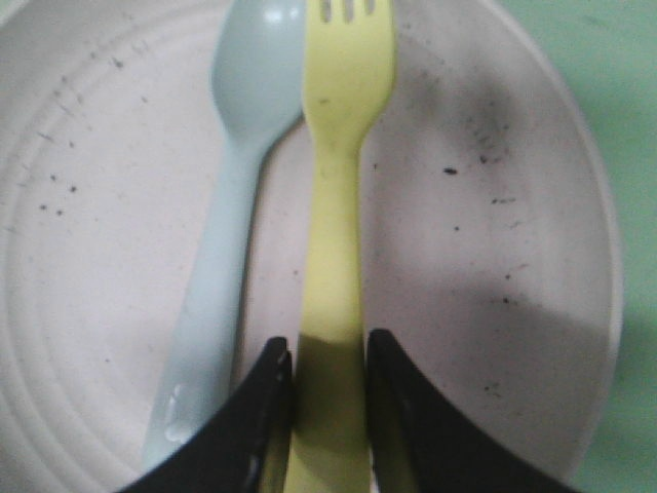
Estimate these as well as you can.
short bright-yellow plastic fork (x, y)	<334, 236>
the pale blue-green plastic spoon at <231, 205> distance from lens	161 millimetres
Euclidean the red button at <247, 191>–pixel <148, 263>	not in the image
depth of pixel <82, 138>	169 millimetres
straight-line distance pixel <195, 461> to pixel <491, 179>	127 millimetres
